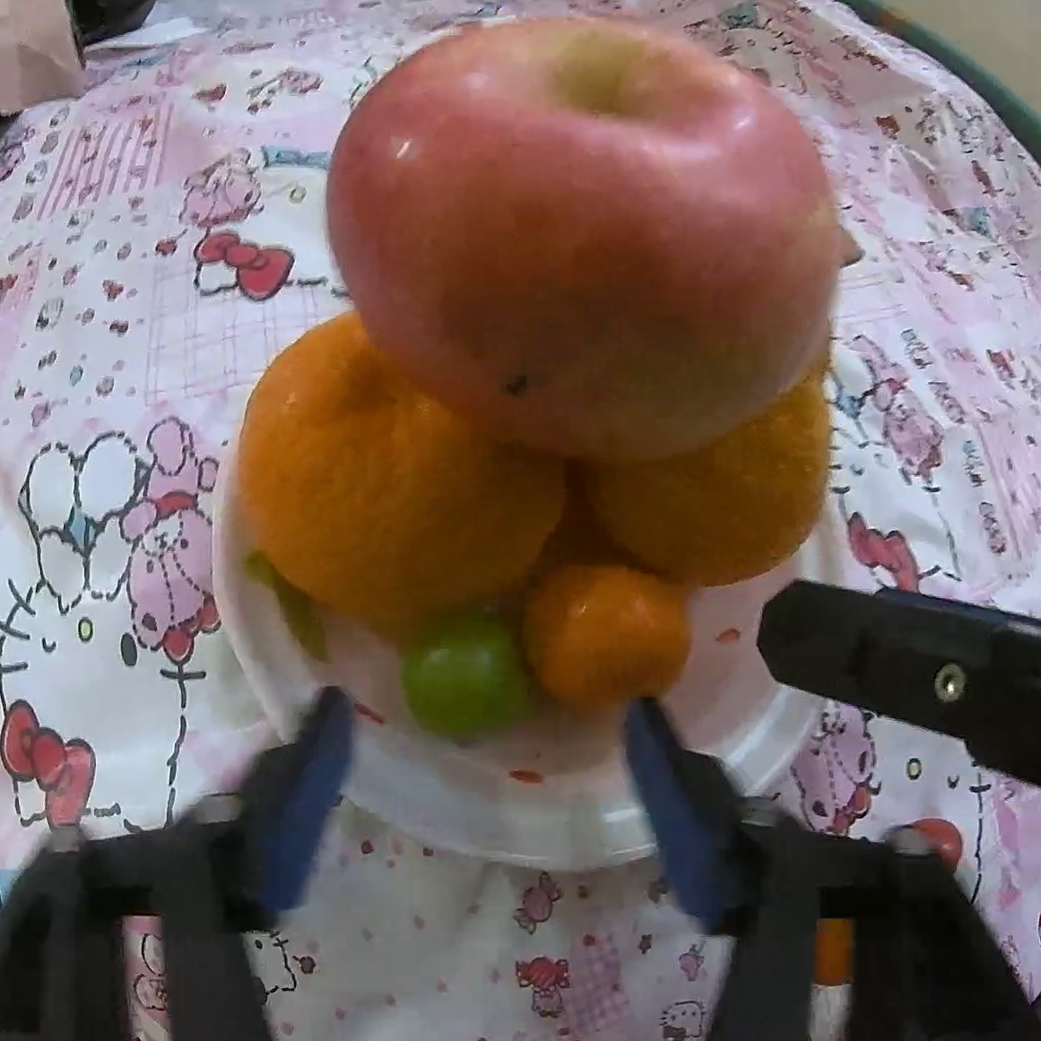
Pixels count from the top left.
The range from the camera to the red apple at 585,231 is 1.9 inches.
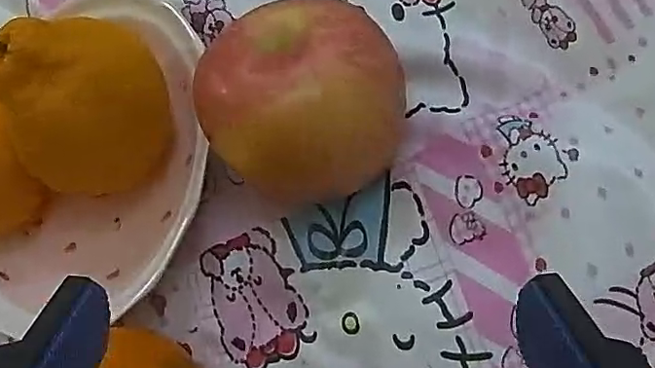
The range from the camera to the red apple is 8.1 inches.
